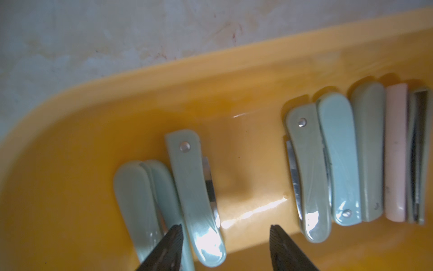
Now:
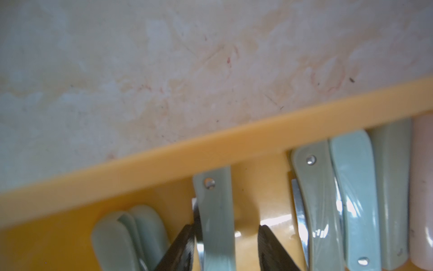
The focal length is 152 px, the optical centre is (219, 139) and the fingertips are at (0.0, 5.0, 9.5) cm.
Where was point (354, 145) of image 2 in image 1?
[338, 109]
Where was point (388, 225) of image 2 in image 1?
[366, 181]
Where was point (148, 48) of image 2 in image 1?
[165, 21]
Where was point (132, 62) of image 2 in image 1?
[151, 33]
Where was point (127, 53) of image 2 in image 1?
[147, 25]
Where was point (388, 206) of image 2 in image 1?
[366, 165]
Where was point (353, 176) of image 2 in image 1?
[338, 138]
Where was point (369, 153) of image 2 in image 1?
[350, 117]
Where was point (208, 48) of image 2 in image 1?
[216, 24]
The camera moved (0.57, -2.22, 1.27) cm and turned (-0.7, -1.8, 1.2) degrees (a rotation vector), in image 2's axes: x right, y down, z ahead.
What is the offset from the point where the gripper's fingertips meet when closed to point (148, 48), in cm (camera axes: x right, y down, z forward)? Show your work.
Match in image 1: (165, 21)
Lens distortion: small, but non-square pixels can throw off triangulation
Depth by eye ~ 7.7 cm
Right of the camera ~ -3.6 cm
Down from the camera ~ -4.3 cm
Offset = (right, down, depth) - fingertips = (-3.6, -4.3, 7.7) - (0.0, 5.0, 9.5) = (-3.6, -9.3, -1.8) cm
Between the fingers? no
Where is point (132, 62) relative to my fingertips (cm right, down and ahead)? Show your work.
Match in image 1: (151, 33)
Lens distortion: small, but non-square pixels can throw off triangulation
Depth by eye ~ 7.7 cm
Right of the camera ~ -4.4 cm
Down from the camera ~ -3.7 cm
Offset = (right, down, depth) - fingertips = (-4.4, -3.7, 7.7) - (0.0, 5.0, 9.5) = (-4.4, -8.7, -1.8) cm
Between the fingers? no
